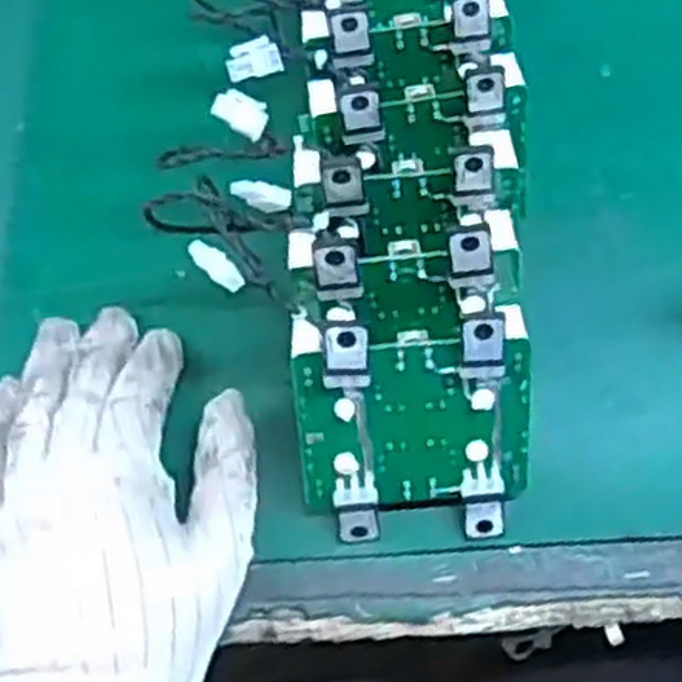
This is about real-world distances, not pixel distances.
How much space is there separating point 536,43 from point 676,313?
0.16 meters

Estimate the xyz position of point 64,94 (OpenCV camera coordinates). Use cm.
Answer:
(-13.1, -11.8, 50.4)

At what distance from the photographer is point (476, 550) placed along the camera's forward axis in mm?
416

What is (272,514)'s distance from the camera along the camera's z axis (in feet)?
1.37

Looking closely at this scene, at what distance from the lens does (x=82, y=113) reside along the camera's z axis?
1.640ft

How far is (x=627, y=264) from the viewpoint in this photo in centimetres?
45.2

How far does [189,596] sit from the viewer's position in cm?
38.4

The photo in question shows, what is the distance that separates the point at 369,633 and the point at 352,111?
0.20 m

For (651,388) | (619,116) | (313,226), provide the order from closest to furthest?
(313,226)
(651,388)
(619,116)

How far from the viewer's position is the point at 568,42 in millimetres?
505

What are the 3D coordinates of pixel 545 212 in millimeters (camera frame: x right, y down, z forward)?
(92, -58, 462)

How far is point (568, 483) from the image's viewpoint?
42.0cm

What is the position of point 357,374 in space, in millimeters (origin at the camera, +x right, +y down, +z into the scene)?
(6, 11, 369)

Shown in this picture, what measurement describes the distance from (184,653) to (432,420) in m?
0.12

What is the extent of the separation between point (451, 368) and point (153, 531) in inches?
4.65

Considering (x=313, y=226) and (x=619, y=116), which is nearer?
(x=313, y=226)

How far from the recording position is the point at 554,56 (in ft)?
1.65

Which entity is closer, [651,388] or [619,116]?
[651,388]

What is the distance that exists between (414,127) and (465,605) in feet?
0.61

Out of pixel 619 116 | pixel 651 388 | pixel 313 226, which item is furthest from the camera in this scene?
pixel 619 116

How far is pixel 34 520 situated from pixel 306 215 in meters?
0.14

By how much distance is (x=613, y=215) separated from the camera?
46.1cm

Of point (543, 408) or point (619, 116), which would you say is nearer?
point (543, 408)
